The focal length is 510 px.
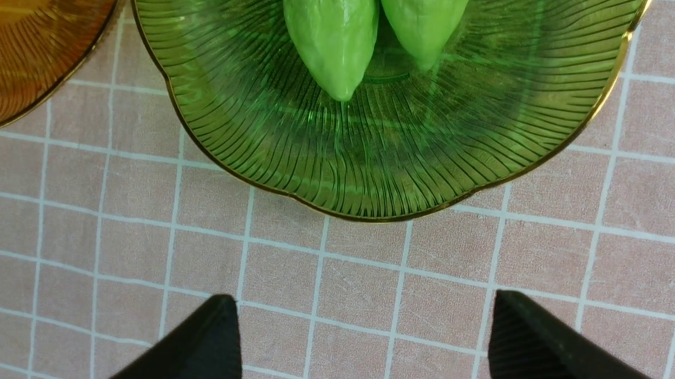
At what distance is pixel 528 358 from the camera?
94 millimetres

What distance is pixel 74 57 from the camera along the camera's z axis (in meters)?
0.32

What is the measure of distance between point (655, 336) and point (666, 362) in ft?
0.05

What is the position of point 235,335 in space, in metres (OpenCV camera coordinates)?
(-0.023, 0.033, 0.115)

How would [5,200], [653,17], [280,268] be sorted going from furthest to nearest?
1. [5,200]
2. [280,268]
3. [653,17]

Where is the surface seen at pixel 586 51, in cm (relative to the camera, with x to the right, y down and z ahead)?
(11.7, -6.5, 24.1)

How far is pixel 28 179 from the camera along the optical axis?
0.34m

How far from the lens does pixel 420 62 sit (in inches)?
10.40

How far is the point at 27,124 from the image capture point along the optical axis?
34.0 centimetres

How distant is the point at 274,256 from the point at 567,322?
0.560 feet

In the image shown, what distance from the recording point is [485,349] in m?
0.29

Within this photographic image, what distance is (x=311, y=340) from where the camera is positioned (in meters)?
0.31

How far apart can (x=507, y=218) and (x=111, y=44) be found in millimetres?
258

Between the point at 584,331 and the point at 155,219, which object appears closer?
the point at 584,331

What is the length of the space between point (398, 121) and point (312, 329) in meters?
0.14

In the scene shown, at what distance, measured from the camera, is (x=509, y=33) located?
0.882 ft

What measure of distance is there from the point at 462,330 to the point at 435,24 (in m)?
0.17

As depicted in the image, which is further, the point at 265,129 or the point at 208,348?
the point at 265,129

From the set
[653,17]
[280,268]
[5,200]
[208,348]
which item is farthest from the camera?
[5,200]

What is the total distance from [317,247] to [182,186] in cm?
9.3

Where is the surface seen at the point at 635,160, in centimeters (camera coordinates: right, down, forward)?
(15.4, -1.5, 26.2)

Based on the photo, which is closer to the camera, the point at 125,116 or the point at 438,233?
the point at 438,233

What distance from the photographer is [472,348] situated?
0.945 ft
